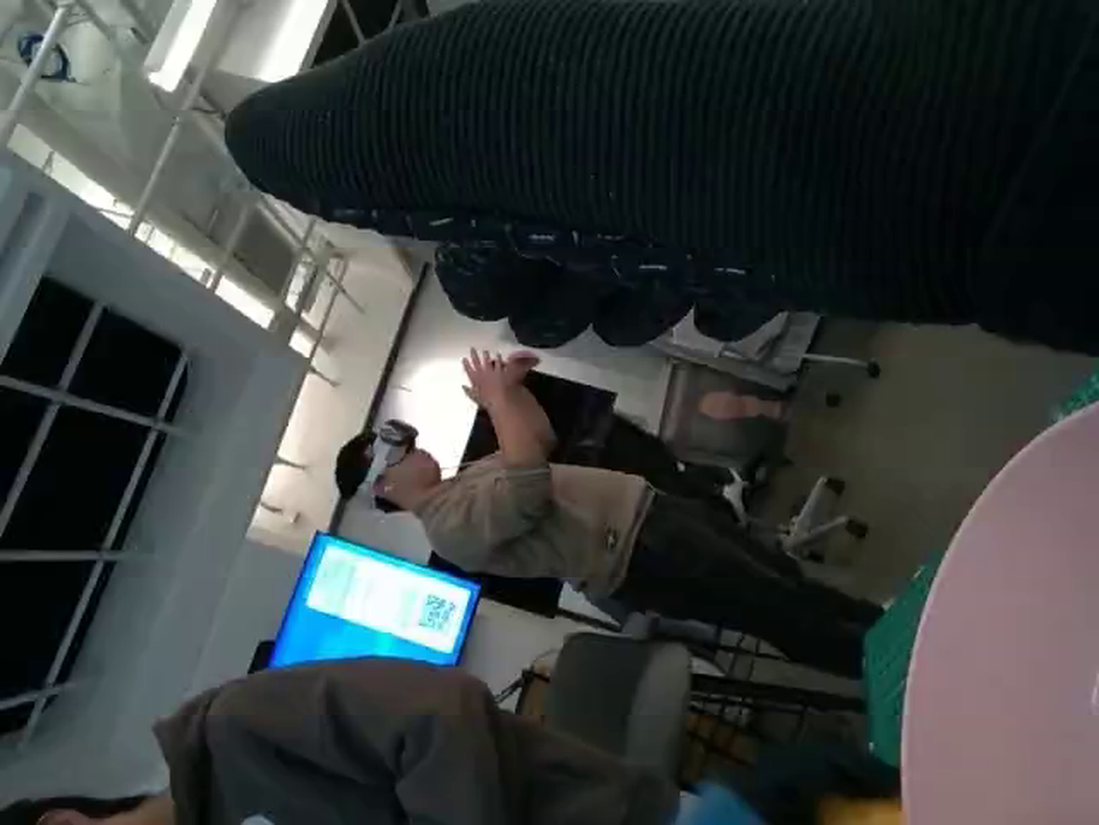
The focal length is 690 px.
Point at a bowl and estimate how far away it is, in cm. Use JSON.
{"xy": [1013, 638], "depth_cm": 26.2}
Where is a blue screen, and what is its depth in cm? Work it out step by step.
Position in the image: (382, 602)
Edge pixels: (291, 597), (459, 653)
Size in the image = √((459 − 291)² + (653 − 597)²) = 177 px
Real size ≈ 77.2 cm
Distance = focal length × real size ÷ size in the image = 690 × 77.2 ÷ 177 = 300.9 cm
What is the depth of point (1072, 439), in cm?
22.7
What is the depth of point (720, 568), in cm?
165.2
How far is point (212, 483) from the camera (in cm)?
336.2
